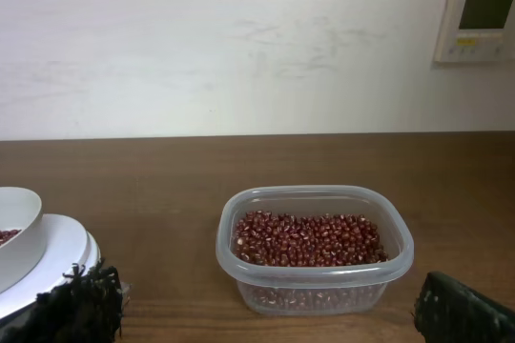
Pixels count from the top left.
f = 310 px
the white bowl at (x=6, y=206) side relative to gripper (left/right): left
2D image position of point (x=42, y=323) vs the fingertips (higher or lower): lower
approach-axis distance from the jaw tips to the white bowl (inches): 7
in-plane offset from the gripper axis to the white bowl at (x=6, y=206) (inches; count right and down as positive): [-10, 3]
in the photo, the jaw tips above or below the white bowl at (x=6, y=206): below
